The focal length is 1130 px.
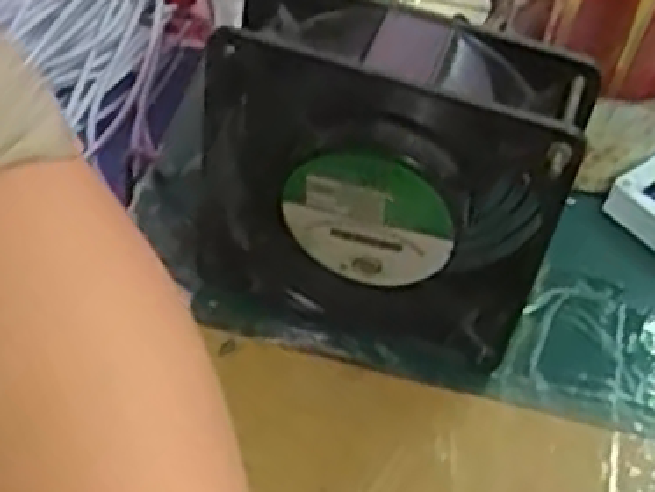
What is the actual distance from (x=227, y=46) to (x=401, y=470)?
5.95 inches

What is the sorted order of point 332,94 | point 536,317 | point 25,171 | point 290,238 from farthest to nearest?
point 536,317, point 290,238, point 332,94, point 25,171

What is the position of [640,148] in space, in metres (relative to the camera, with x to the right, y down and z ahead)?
(0.128, -0.040, 0.468)

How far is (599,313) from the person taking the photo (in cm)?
44.0

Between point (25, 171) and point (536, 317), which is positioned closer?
point (25, 171)

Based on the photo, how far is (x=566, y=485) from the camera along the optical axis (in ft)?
1.260

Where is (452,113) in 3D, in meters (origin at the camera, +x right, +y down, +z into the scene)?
(0.038, -0.040, 0.348)

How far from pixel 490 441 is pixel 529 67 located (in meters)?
0.128

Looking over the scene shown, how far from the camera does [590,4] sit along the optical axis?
1.473 feet

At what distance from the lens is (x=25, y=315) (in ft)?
0.870

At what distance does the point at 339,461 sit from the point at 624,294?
143 millimetres

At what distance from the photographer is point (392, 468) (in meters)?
0.380

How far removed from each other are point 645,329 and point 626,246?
4.5 cm

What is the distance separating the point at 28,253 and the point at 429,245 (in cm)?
14.7

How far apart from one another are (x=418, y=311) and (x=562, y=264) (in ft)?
0.268

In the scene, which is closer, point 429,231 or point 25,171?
point 25,171

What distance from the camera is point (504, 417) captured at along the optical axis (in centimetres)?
40.2

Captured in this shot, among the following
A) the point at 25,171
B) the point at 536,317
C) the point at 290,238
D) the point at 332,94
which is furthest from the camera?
the point at 536,317

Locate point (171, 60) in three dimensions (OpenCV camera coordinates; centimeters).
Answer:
(-12.7, -15.0, 92.4)

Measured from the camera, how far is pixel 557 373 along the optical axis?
424mm

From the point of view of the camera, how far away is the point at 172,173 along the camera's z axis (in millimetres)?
466

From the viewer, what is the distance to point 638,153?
471mm

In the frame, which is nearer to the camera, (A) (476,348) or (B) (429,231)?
(B) (429,231)
